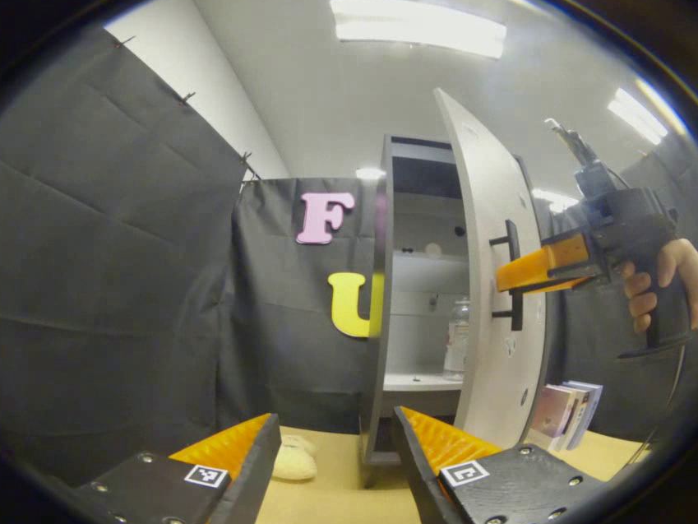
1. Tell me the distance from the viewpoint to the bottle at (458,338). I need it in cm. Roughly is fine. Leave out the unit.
51
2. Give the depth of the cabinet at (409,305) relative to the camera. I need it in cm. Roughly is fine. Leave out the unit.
79
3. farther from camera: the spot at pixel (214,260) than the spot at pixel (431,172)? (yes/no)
yes
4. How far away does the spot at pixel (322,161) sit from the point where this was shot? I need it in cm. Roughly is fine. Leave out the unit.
316
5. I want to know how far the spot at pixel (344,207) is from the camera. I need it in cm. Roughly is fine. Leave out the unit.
138
